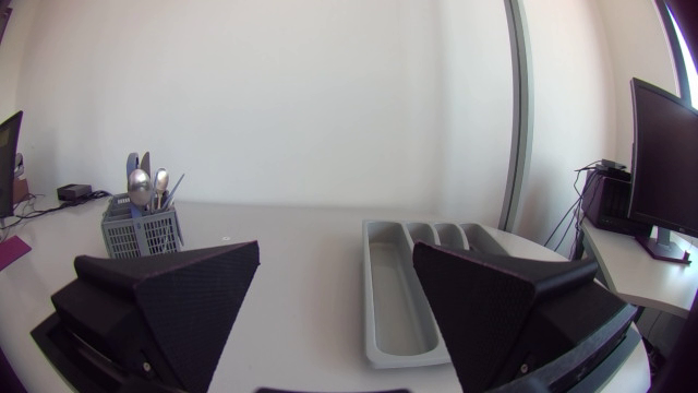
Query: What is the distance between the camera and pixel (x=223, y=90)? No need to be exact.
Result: About 73 cm.
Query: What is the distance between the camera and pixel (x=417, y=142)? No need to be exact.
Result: About 79 cm.
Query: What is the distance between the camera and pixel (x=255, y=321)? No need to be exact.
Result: About 29 cm.
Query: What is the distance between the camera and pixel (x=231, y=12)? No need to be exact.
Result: About 67 cm.
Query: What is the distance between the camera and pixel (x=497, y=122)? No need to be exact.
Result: About 79 cm.
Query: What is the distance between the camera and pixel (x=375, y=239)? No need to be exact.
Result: About 52 cm.
